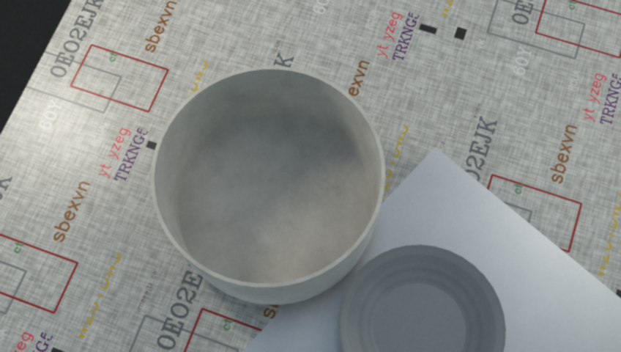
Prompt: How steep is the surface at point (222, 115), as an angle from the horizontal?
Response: 87 degrees.

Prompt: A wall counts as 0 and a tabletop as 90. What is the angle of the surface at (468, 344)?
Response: 65 degrees.

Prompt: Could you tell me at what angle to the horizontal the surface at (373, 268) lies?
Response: 31 degrees.

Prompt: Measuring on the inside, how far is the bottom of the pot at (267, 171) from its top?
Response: 0.105 m.

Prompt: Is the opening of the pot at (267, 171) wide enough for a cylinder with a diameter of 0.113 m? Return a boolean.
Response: True

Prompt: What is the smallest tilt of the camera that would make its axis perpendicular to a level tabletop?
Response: 20 degrees.

